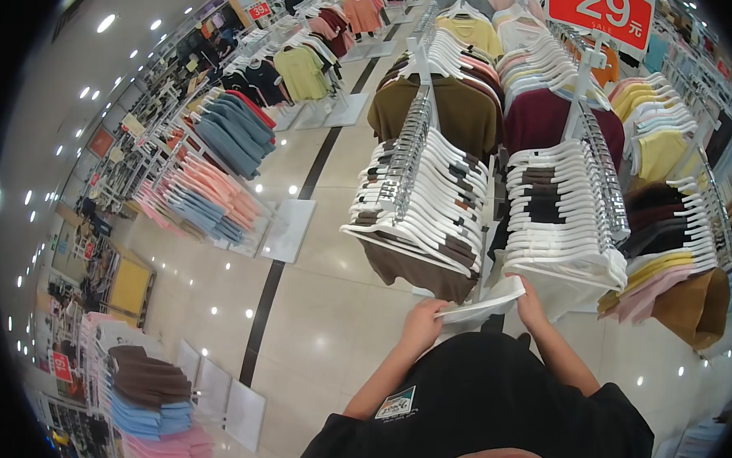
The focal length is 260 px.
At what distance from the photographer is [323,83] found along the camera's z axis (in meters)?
2.13

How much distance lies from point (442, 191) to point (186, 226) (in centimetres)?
188.9

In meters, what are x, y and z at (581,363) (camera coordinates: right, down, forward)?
(0.407, 0.258, 0.302)

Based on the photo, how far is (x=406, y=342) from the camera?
0.47 m

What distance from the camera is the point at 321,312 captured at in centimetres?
192.1

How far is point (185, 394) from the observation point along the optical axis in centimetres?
106.1

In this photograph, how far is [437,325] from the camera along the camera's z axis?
50.4 centimetres

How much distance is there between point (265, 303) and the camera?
2147 mm

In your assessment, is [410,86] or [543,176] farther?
[410,86]

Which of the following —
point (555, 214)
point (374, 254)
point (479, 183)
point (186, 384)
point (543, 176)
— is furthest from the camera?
point (186, 384)

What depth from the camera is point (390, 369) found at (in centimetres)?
44.1

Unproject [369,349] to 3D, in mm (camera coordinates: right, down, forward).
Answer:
(13, 826, 1617)

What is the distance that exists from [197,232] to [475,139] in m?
2.02

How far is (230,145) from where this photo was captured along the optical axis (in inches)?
57.17

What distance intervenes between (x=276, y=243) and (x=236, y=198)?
921mm

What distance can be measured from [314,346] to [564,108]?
6.578 ft

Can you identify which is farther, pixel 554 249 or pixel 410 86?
pixel 410 86

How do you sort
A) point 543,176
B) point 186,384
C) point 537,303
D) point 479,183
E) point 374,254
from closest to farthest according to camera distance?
point 537,303, point 543,176, point 479,183, point 374,254, point 186,384

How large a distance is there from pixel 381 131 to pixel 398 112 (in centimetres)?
10.7

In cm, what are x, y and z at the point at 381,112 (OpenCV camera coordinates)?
(4.8, -39.0, 78.9)

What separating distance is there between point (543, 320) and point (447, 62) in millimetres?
728

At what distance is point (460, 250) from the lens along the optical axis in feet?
1.88

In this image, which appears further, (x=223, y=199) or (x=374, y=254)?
(x=223, y=199)
